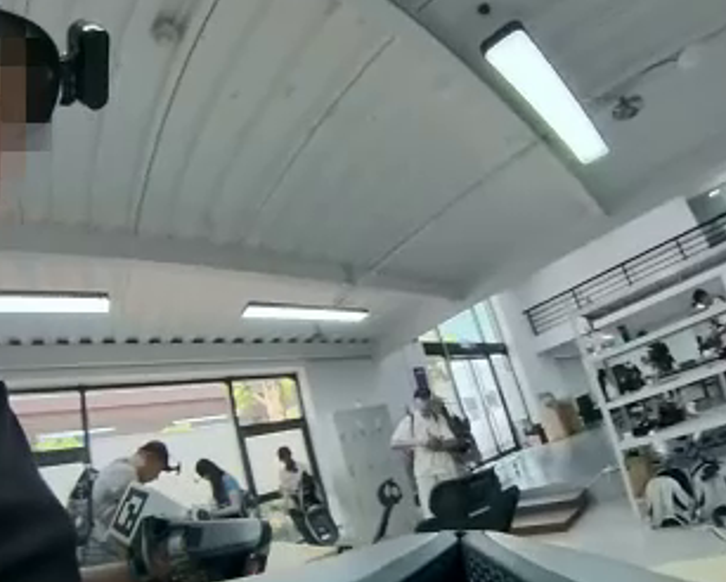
Q1. Find the distance between pixel (407, 202) and the camera. In cm, please. Number only.
A1. 271

Q2. Find the distance between pixel (469, 136) and the camera. In cm, please. Number only.
A2. 217

Q3. Find the distance between pixel (552, 230) and the camera. In cm, please. Number only.
A3. 343

Q4. Find the distance between pixel (389, 306) and the camera. In cm, please. Number only.
A4. 446

Q5. Find the distance between pixel (192, 457) and the camera. In cm, please. Number only.
A5. 382

Q6. Find the distance between pixel (630, 152) and the camera. In cm, please. Number only.
A6. 240

